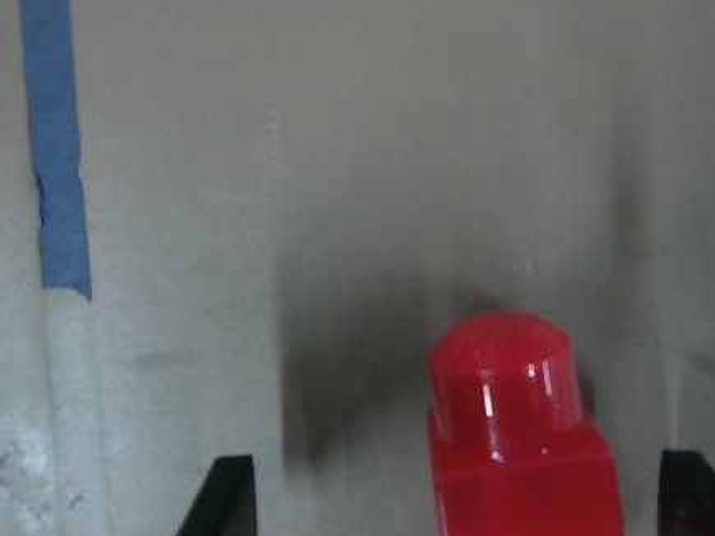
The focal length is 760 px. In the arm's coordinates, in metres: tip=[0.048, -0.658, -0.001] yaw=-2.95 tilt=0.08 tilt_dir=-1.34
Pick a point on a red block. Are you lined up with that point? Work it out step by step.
Red block: pixel (531, 525)
Where the gripper would land: (454, 479)
Error right in the image ~ 0.012 m
Error up in the image ~ 0.003 m
Image right, in the arm's axes = (cos(yaw), sin(yaw)) = (cos(-2.95), sin(-2.95)) = (-0.982, -0.190)
Image up, in the arm's axes = (-sin(yaw), cos(yaw)) = (0.190, -0.982)
Move = error right * image right + error up * image up = 0.012 * (-0.982, -0.190) + 0.003 * (0.190, -0.982) = (-0.011, -0.005) m
Target = tip + move = (0.048, -0.658) + (-0.011, -0.005) = (0.037, -0.663) m
Distance to move = sqrt((-0.011)**2 + (-0.005)**2) = 0.012 m
Lined up (within 0.02 m)? 0.012 < 0.02, so yes
